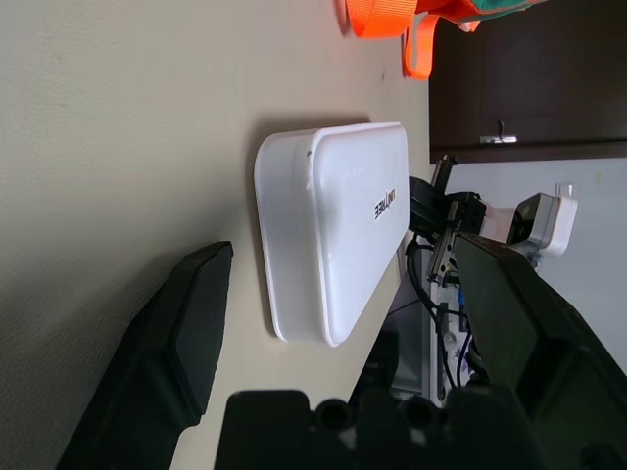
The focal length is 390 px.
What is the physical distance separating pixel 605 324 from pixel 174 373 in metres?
2.404

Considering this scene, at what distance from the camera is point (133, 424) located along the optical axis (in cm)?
6.8

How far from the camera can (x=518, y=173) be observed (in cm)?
201.8

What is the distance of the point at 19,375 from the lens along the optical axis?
0.077 meters

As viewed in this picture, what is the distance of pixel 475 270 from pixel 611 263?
90.10 inches

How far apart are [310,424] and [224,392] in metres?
0.089

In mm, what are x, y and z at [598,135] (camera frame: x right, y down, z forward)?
(1367, -492, 1848)

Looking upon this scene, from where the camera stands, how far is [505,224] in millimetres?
347

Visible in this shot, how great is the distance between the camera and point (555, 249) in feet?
0.978

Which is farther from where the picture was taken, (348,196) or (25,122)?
(348,196)

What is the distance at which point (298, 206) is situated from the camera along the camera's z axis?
0.141 metres

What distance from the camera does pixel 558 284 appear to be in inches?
78.82

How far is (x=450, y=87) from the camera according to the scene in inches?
80.46

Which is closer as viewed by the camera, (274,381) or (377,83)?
(274,381)

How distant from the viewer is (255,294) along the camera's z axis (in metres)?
0.157

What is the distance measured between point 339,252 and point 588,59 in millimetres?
2243

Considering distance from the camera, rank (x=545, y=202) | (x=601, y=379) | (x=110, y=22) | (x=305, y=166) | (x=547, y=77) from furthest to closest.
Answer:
(x=547, y=77) → (x=545, y=202) → (x=305, y=166) → (x=110, y=22) → (x=601, y=379)

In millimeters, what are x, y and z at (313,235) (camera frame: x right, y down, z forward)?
(0, -1, 142)

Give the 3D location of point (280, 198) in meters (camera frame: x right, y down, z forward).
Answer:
(-0.012, -0.015, 0.143)

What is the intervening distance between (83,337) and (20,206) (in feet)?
0.106

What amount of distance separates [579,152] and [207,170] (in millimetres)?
2252

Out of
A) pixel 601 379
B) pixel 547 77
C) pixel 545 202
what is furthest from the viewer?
pixel 547 77

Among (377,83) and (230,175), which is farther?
(377,83)
